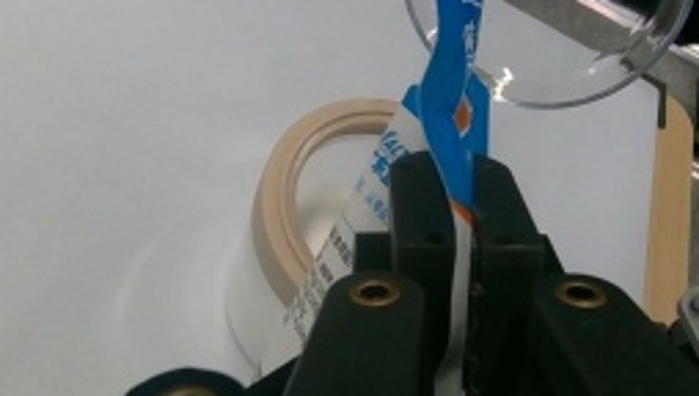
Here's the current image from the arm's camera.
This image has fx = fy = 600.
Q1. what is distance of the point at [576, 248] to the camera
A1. 12.3 in.

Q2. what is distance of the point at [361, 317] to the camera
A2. 2.9 in.

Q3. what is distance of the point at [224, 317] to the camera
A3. 9.6 in.

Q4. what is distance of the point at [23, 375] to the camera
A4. 8.5 in.

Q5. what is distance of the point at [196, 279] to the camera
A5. 9.7 in.

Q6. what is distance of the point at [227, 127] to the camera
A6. 11.2 in.

